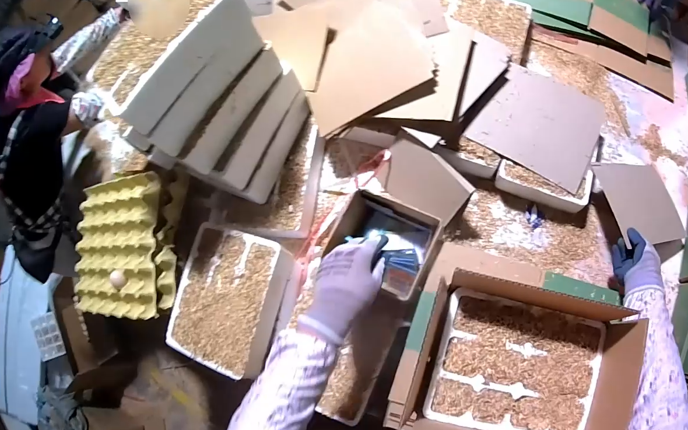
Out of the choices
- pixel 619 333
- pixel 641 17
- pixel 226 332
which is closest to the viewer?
pixel 619 333

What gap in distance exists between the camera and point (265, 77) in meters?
0.584

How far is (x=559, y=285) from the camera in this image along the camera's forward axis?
0.510 m

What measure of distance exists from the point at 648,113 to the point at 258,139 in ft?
3.008

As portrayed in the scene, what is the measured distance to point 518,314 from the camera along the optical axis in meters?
0.427

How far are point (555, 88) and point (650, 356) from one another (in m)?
0.540

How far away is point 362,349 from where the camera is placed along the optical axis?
1.870 ft

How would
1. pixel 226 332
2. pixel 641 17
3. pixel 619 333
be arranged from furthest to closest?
pixel 641 17 → pixel 226 332 → pixel 619 333

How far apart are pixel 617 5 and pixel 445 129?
2.285 feet

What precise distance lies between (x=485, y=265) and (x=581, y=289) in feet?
0.578

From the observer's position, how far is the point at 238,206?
28.54 inches

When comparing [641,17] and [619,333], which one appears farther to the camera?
[641,17]

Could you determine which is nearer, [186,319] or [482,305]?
[482,305]

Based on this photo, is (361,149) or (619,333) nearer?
(619,333)

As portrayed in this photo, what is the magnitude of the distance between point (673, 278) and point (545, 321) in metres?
0.463

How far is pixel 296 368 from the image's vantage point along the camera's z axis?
36.3cm

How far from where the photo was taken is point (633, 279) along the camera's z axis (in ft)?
1.351

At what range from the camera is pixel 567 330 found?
409 millimetres

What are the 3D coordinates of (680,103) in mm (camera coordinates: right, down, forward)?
(898, -340, 623)

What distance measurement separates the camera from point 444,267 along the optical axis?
55.8 centimetres

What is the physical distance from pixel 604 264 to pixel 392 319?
451 mm

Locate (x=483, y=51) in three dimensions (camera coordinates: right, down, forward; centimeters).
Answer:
(26.4, -33.4, 62.7)

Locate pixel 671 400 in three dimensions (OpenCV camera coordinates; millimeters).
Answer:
(353, 208, 230)
